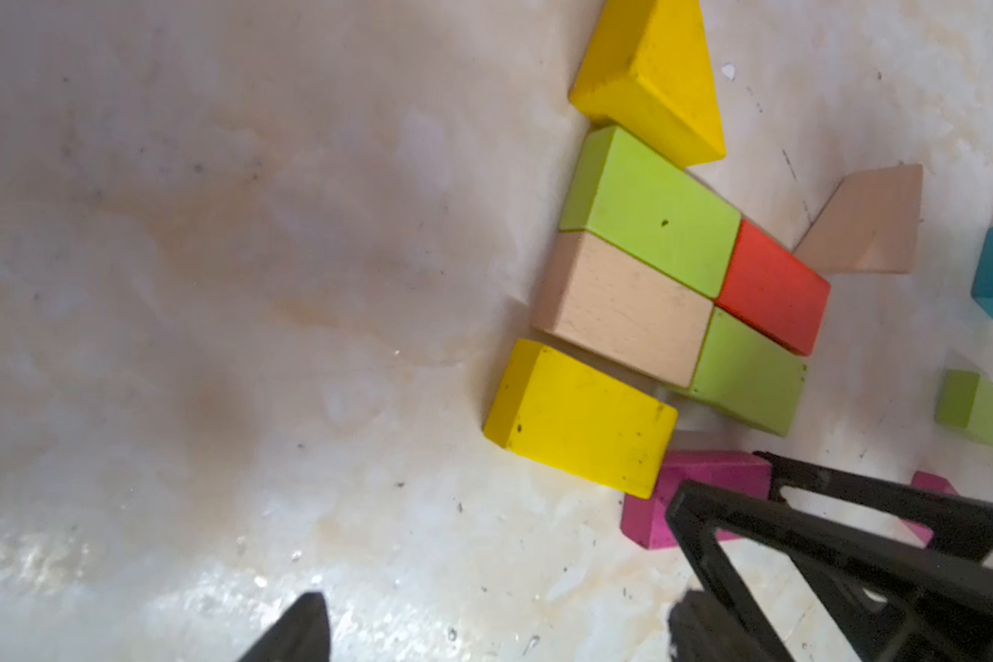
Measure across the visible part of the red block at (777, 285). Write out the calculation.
Real size ≈ 3.1 cm
Edges: (752, 326), (795, 257)
Size in pixels = √((795 − 752)² + (326 − 257)²) = 81 px
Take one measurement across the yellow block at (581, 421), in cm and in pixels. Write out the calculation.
Real size ≈ 2.9 cm
Edges: (563, 470), (600, 373)
Size in pixels = √((600 − 563)² + (470 − 373)²) = 104 px
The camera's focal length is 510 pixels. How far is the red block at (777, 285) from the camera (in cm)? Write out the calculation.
Depth = focal length × real size ÷ size in pixels = 510 × 3.1 ÷ 81 = 19.5 cm
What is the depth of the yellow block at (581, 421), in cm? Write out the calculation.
Depth = focal length × real size ÷ size in pixels = 510 × 2.9 ÷ 104 = 14.2 cm
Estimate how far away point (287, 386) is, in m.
0.126
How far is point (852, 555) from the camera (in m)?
0.123
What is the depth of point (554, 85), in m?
0.152
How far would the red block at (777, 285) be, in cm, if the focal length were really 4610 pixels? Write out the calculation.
Depth = focal length × real size ÷ size in pixels = 4610 × 3.1 ÷ 81 = 176.4 cm
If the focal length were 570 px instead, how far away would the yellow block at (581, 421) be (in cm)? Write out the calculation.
Depth = focal length × real size ÷ size in pixels = 570 × 2.9 ÷ 104 = 15.9 cm
